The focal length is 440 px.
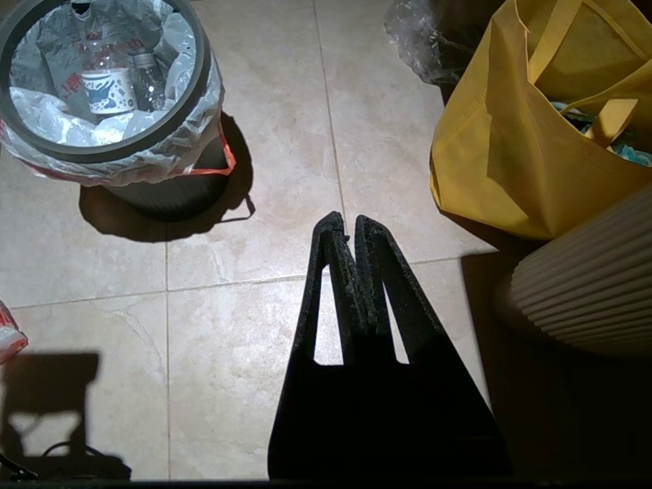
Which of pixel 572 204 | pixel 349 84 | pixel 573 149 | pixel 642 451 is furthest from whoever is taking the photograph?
pixel 349 84

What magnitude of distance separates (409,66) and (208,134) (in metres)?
0.46

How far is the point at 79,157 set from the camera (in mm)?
475

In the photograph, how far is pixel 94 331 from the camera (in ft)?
2.25

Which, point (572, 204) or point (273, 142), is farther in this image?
point (273, 142)

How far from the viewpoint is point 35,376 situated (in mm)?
665

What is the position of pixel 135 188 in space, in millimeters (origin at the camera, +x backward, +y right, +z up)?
(-597, -264, 77)

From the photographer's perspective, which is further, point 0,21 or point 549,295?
point 0,21

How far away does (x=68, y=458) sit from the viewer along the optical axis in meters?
0.63

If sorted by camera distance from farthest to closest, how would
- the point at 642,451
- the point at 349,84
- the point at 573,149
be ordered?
the point at 349,84, the point at 642,451, the point at 573,149

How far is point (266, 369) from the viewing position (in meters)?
0.67

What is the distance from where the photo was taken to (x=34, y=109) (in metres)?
0.51

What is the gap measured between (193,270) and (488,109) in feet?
1.68

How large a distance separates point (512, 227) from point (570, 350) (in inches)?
8.71

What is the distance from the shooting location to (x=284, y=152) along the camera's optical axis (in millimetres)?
784

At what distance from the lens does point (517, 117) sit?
54.9 cm

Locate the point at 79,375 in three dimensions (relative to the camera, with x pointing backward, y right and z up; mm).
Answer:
(-666, -383, -204)

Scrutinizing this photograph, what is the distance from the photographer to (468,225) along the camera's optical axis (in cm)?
74.5

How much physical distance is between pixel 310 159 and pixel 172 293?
331mm

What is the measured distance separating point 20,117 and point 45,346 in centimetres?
37.2

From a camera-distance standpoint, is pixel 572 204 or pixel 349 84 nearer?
pixel 572 204

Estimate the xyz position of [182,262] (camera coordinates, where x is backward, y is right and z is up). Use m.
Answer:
(-0.725, -0.241, -0.030)

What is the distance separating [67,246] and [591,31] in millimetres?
813
